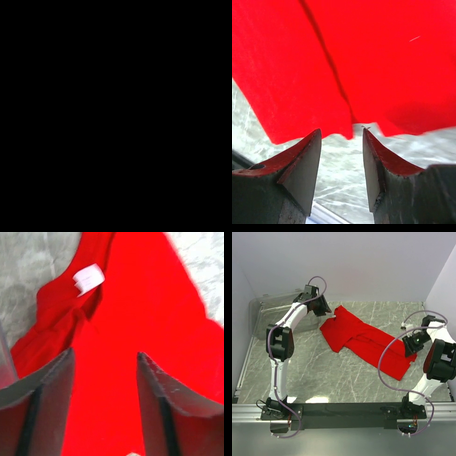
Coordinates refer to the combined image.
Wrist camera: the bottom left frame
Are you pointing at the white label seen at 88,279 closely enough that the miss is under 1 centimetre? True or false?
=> false
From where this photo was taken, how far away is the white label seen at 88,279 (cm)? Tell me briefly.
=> Roughly 21.7 centimetres.
